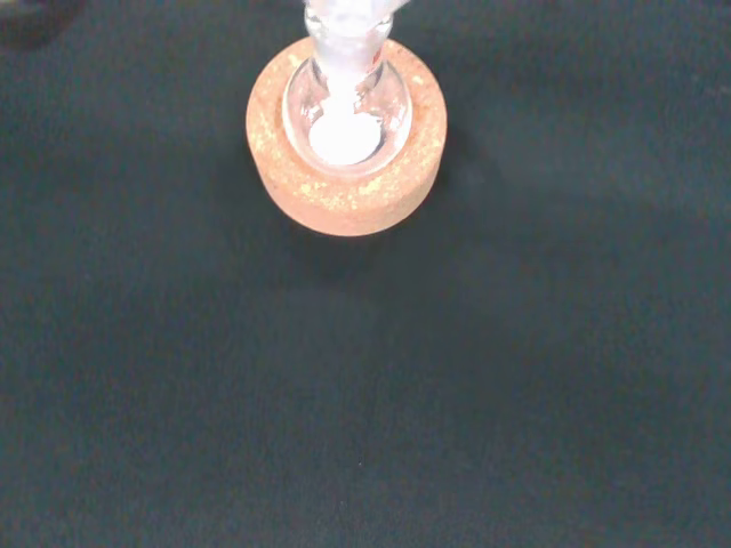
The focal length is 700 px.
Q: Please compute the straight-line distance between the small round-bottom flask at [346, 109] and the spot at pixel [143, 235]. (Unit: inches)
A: About 4.0 inches.
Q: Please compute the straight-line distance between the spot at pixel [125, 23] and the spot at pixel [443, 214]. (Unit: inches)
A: About 6.6 inches.
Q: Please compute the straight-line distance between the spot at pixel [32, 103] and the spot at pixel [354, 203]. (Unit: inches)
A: About 6.0 inches.
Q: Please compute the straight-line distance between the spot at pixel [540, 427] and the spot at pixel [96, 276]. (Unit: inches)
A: About 7.4 inches.
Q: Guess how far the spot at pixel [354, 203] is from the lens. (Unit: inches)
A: 10.4 inches.
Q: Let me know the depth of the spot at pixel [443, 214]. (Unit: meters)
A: Approximately 0.295 meters.
